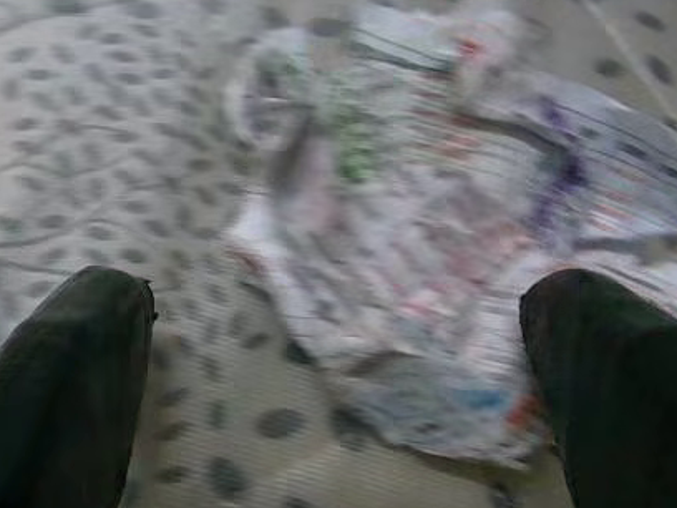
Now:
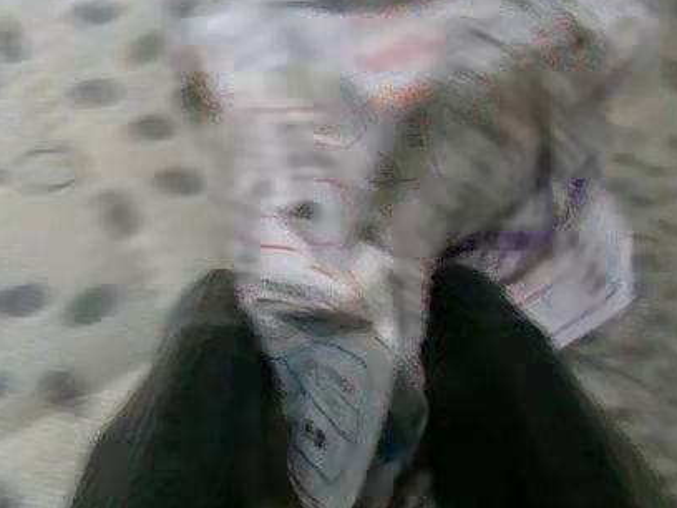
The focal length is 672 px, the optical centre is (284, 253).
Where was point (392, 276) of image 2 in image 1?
moved
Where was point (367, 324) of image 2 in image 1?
moved
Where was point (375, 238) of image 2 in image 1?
moved
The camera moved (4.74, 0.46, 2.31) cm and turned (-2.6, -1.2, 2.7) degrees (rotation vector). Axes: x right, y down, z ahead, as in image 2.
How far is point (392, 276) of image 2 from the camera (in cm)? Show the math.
Same point in image 1: it moved, so can't triangulate
Estimated depth: about 7.5 cm
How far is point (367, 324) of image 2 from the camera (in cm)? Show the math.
Same point in image 1: it moved, so can't triangulate
Estimated depth: about 7.3 cm
